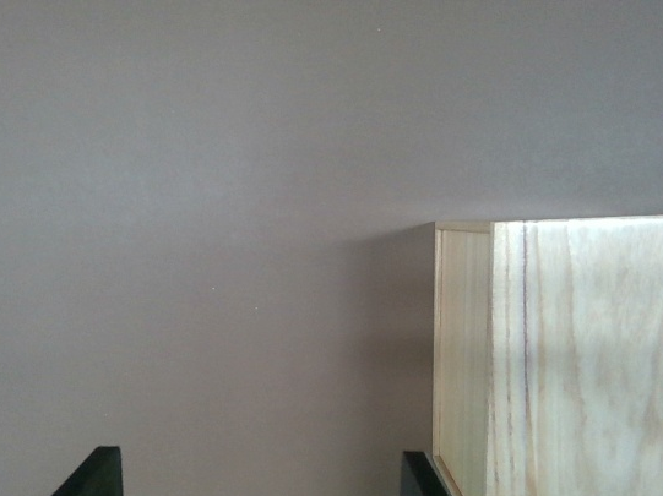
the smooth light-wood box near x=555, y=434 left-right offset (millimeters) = 270 to the right
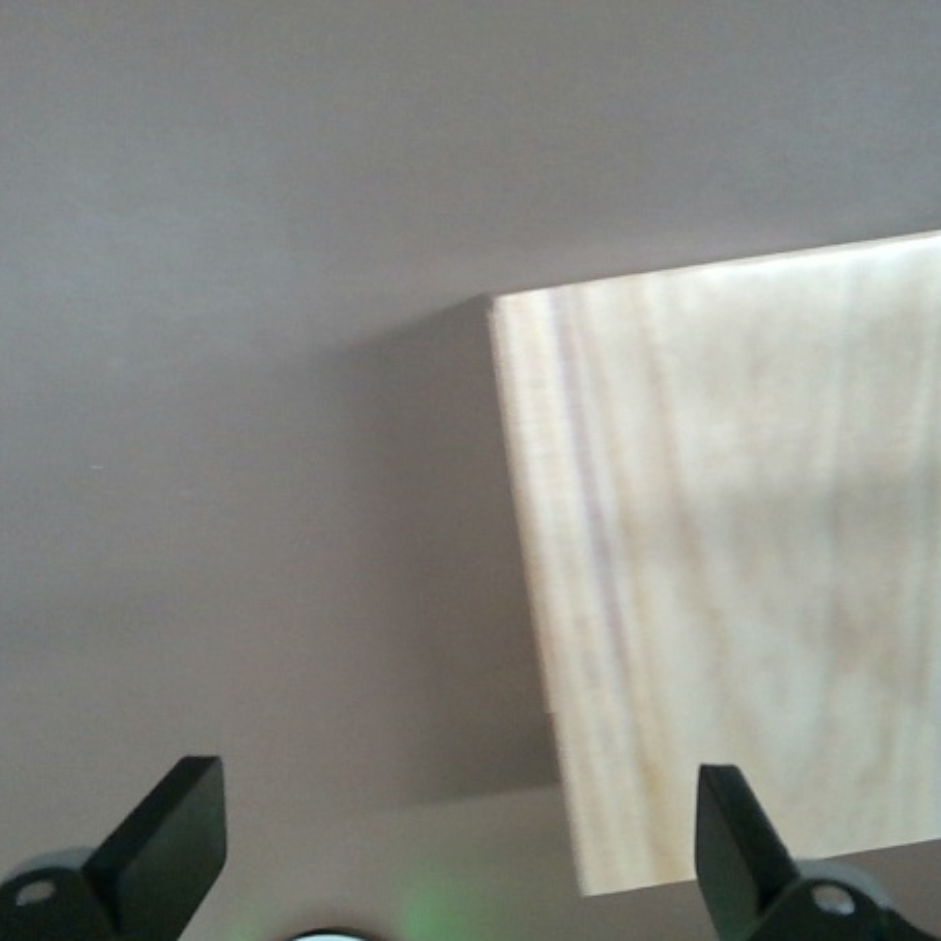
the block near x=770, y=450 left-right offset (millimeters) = 139 to the right
